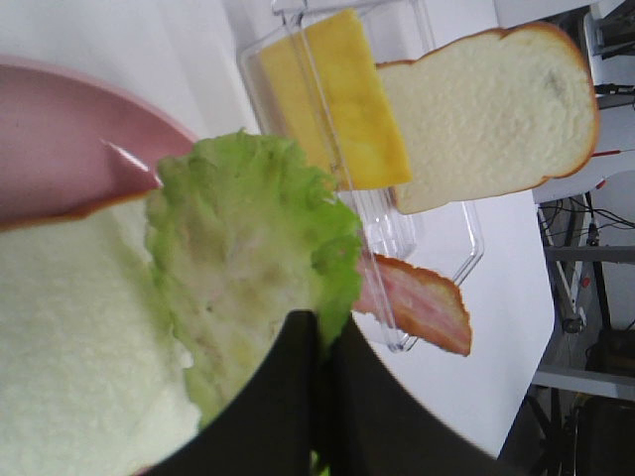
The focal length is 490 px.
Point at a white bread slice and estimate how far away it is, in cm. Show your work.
Position in the image: (494, 109)
Edge pixels: (471, 36), (504, 192)
Span in the image = sqrt((504 - 471)^2 + (192 - 36)^2) = 159 px
Physical span: about 9.9 cm
Distance = focal length * physical span / span in the image = 490 * 9.9 / 159 = 30.5 cm
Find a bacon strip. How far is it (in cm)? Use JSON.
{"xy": [429, 307], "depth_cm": 23.7}
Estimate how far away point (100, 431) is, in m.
0.17
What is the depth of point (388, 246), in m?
0.35
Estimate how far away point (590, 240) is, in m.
3.04
